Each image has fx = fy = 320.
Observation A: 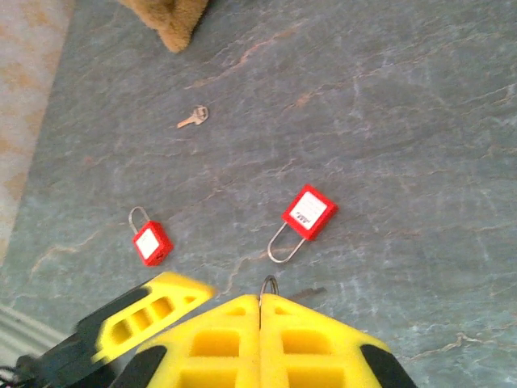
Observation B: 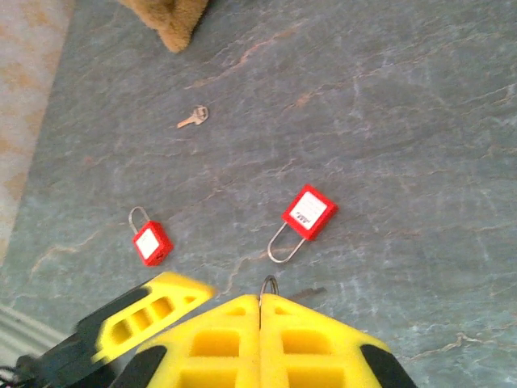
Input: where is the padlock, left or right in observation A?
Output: left
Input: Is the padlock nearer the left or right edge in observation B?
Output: left
